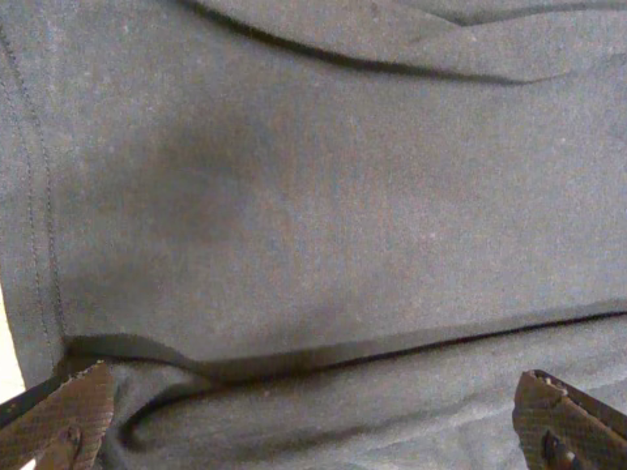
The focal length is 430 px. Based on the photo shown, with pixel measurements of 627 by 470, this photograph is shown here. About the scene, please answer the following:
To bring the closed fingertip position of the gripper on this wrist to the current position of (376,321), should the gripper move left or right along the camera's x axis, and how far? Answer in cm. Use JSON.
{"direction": "right", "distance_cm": 2.9}

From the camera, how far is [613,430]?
6.6 centimetres

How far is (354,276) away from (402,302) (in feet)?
0.083

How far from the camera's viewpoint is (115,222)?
169mm

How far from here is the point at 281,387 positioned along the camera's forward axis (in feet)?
0.599

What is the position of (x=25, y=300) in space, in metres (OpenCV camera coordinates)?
(-0.114, 0.026, 0.167)

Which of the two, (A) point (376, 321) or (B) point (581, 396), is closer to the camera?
(B) point (581, 396)

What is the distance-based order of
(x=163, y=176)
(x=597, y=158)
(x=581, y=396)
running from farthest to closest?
1. (x=597, y=158)
2. (x=163, y=176)
3. (x=581, y=396)

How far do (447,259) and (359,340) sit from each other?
2.10 inches

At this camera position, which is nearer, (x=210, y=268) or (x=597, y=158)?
(x=210, y=268)

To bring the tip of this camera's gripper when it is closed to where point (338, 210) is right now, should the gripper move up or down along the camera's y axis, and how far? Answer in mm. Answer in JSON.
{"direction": "up", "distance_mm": 44}

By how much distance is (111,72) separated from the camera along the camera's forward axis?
16.4cm

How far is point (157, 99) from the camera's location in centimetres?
16.8

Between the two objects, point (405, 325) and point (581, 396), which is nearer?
point (581, 396)

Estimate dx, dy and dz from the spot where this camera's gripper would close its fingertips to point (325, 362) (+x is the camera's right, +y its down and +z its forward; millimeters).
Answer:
(6, 22, 91)

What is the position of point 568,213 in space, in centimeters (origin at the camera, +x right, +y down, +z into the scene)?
(12.0, -1.0, 19.7)

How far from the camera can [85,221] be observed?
0.168 m

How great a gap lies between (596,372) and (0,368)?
26.7 cm

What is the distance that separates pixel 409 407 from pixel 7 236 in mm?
183

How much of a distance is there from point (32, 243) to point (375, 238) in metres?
0.138

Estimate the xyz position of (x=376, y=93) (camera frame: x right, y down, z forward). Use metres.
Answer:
(0.027, -0.060, 0.179)

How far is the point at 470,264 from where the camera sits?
0.629 feet

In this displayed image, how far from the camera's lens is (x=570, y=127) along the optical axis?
193mm

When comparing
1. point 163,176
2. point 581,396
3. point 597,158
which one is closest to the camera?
point 581,396

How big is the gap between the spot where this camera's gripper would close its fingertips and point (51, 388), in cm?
5.1

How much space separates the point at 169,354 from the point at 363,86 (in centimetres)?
13.9

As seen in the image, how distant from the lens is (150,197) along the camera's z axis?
17.0 centimetres
